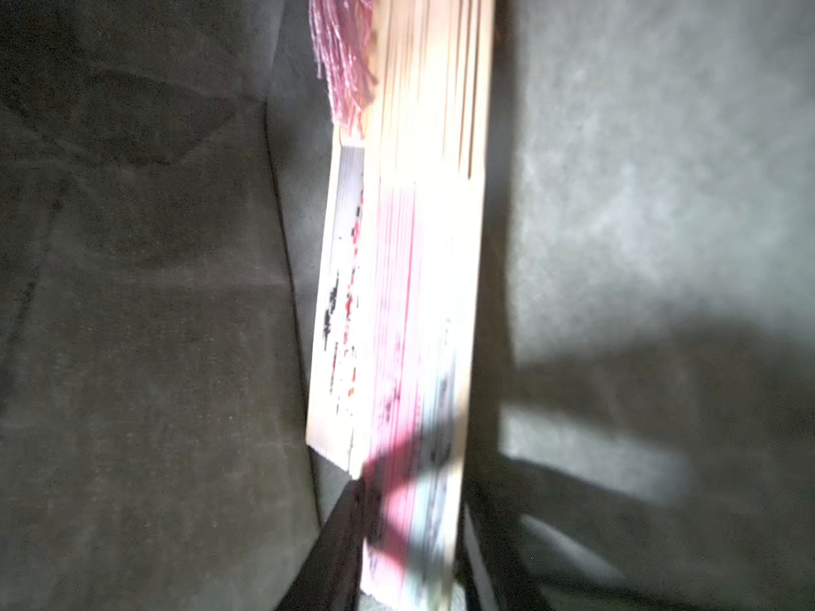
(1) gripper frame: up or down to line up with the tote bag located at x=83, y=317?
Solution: It's up.
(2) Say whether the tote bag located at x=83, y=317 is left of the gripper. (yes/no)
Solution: Yes
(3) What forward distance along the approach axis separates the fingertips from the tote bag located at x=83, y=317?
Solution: 0.037 m along the approach axis.
